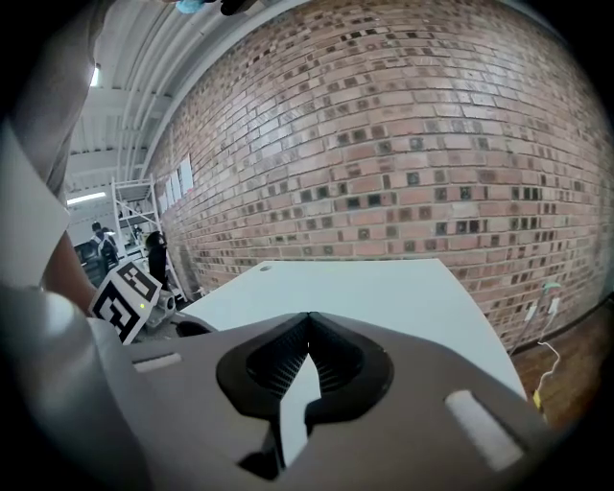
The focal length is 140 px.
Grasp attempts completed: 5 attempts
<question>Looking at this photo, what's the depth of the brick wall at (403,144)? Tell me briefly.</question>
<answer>About 38.1 cm from the camera.</answer>
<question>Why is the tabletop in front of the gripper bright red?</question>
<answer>The tabletop is not red; it is white.</answer>
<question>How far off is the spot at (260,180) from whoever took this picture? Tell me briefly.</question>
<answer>Roughly 64.7 cm.</answer>
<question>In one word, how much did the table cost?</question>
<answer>Unknown</answer>
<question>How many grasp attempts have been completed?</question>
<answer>5 attempts</answer>
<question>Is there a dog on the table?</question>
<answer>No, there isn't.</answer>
